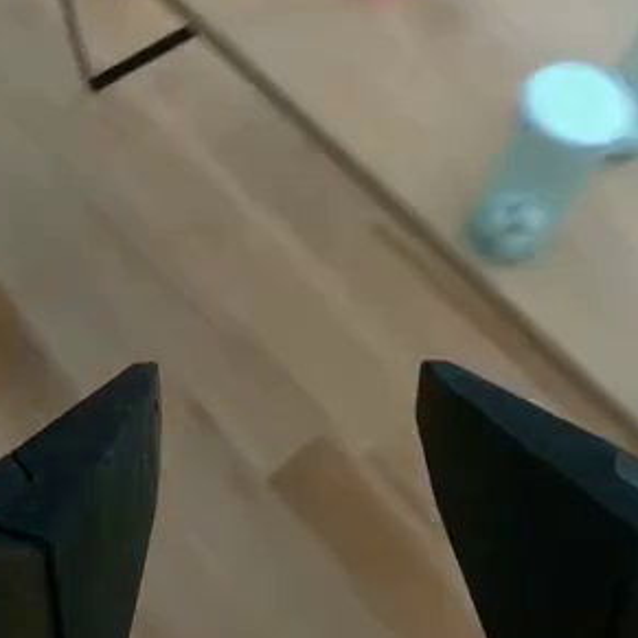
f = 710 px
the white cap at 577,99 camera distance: 17.0 centimetres
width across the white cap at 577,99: 2.6 centimetres
